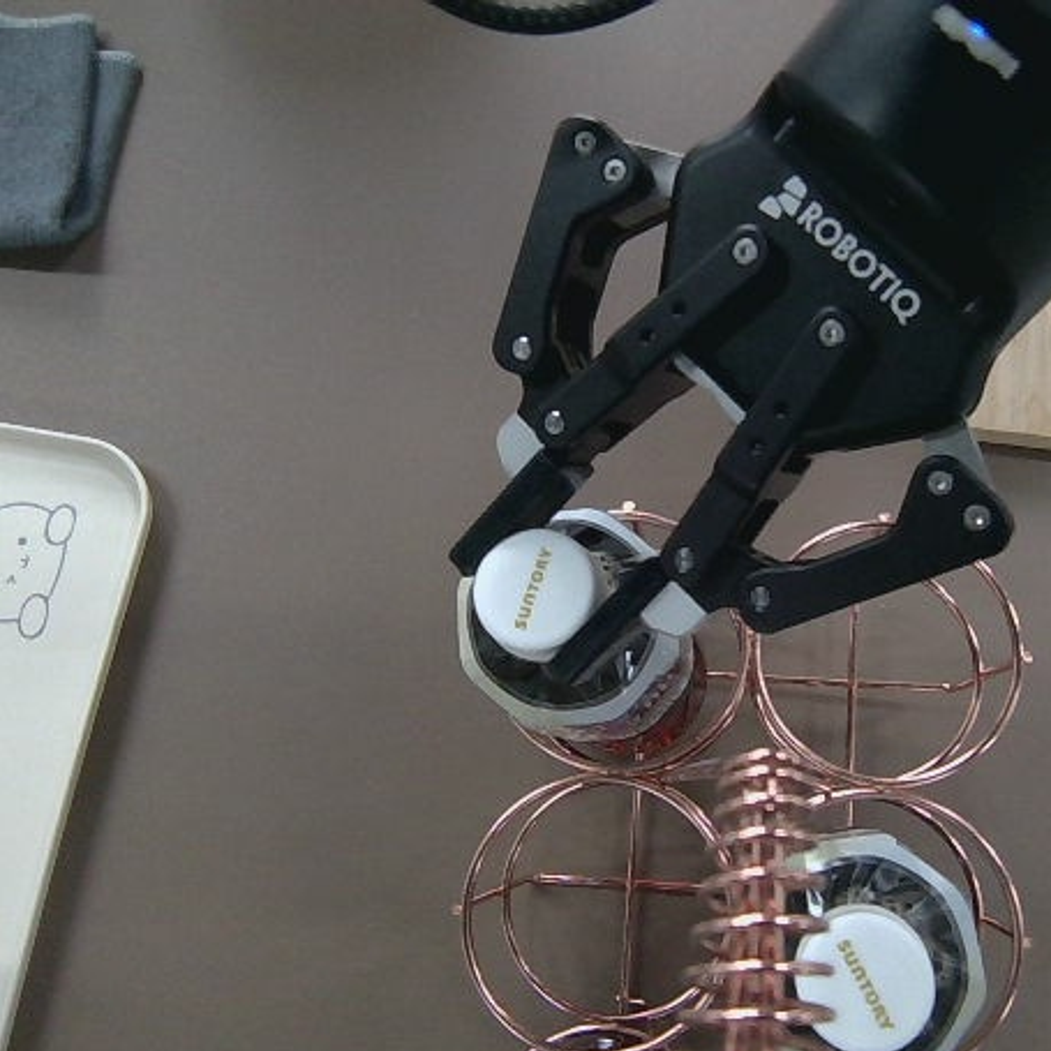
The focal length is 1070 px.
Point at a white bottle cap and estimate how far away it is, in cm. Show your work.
Location: (537, 587)
Edge pixels: (491, 633), (579, 545)
Span in the image = sqrt((579 - 491)^2 + (633 - 545)^2) = 124 px
Real span ≈ 3.0 cm
Depth = focal length * real span / span in the image = 1070 * 3.0 / 124 = 25.9 cm
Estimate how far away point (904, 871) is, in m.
0.318
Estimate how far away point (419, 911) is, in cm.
44.3
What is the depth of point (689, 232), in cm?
22.3
